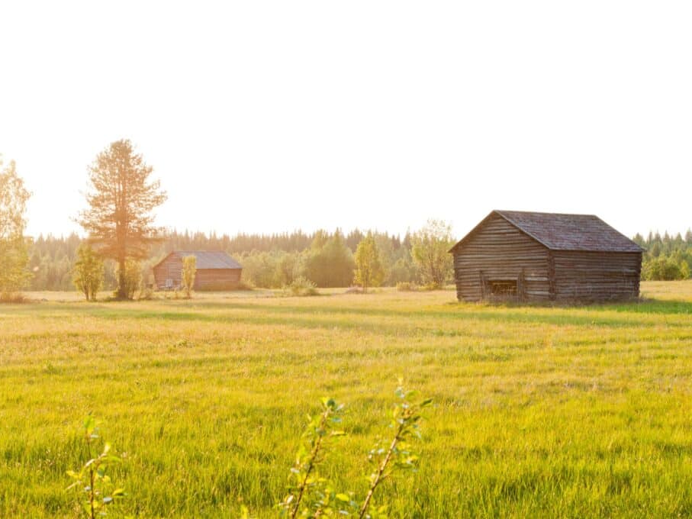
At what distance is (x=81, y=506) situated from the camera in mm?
5494

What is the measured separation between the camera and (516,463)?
6.52 metres

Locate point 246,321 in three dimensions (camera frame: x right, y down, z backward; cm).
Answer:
(-454, 285, -2799)

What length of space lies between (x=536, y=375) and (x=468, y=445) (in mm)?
5521

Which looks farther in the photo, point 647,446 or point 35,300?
point 35,300

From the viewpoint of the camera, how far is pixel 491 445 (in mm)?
7250

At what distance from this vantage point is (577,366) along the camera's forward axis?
43.4 feet

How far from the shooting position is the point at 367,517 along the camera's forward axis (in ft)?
11.5

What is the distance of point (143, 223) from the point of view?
177ft

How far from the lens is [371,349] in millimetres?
16659

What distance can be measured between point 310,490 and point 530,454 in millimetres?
4066

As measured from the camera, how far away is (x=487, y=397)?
32.7 feet

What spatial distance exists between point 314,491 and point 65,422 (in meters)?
6.52

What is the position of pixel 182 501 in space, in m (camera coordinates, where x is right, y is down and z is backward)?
(-1.53, 2.28, -5.76)

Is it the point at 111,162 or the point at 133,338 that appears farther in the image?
the point at 111,162

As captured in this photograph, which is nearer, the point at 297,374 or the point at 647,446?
the point at 647,446

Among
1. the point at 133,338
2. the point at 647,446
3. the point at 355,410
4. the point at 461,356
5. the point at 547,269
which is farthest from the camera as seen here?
the point at 547,269

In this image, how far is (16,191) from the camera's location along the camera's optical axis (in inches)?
2086

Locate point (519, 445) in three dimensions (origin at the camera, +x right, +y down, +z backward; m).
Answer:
(2.08, 2.22, -7.21)

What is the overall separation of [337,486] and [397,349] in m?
11.0

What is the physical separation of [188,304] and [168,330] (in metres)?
22.6

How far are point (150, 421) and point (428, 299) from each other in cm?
4216

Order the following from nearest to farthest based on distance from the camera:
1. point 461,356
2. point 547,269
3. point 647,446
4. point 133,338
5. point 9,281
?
point 647,446 → point 461,356 → point 133,338 → point 547,269 → point 9,281
